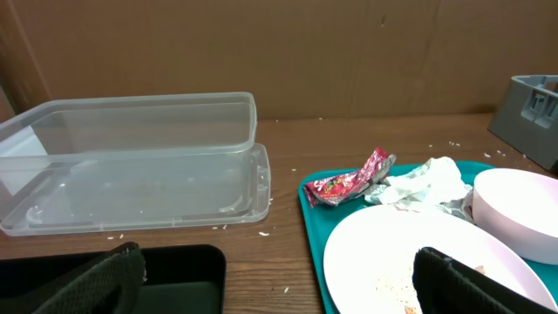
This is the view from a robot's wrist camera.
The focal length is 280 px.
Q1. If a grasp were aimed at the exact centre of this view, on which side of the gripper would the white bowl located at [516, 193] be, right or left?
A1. Right.

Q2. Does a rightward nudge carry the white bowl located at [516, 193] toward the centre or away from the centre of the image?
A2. Away from the centre.

